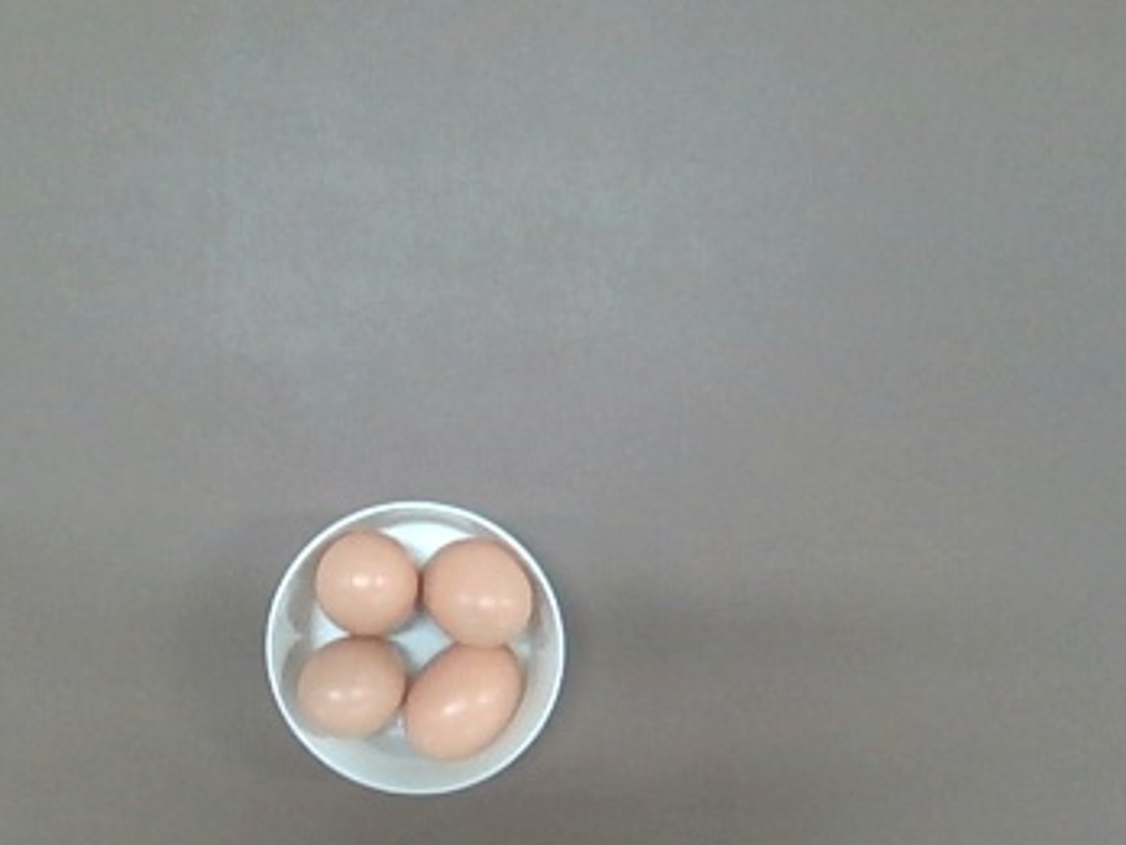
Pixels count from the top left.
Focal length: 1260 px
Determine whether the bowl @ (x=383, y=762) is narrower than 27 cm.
yes
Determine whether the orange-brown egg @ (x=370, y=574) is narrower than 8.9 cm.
yes
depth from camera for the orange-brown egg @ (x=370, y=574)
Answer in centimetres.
around 49.1 cm
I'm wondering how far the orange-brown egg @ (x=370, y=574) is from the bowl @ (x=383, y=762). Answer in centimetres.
around 8.1 cm
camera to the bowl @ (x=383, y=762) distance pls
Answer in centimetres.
around 51.7 cm
